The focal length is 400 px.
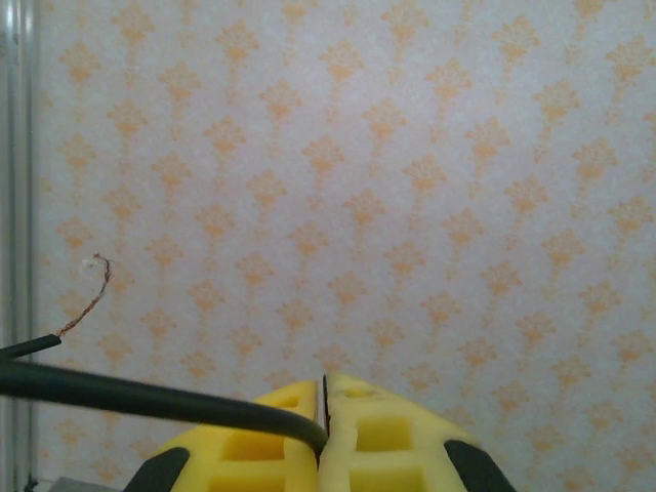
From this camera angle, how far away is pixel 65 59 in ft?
1.835

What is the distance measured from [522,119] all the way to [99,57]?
583 millimetres

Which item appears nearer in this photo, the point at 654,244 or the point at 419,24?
the point at 419,24

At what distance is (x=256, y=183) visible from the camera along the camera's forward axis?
1.907 ft

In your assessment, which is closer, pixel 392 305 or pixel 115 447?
pixel 392 305

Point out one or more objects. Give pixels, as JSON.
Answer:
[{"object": "black cable", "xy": [154, 400]}]

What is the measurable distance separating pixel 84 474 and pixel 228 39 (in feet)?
2.574

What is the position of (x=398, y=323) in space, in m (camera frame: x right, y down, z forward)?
(0.114, 0.116, 0.614)

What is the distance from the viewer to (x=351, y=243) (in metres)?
0.591

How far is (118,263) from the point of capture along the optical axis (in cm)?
62.9

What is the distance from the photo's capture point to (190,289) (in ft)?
2.066

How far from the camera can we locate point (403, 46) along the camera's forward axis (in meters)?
0.523

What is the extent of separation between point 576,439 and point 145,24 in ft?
2.915

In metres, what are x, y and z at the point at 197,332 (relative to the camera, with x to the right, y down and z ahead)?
(-0.202, 0.138, 0.647)

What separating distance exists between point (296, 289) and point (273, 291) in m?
0.037

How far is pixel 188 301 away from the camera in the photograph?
63.5 centimetres

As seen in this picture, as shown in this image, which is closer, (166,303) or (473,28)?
(473,28)

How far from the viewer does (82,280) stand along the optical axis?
2.104ft
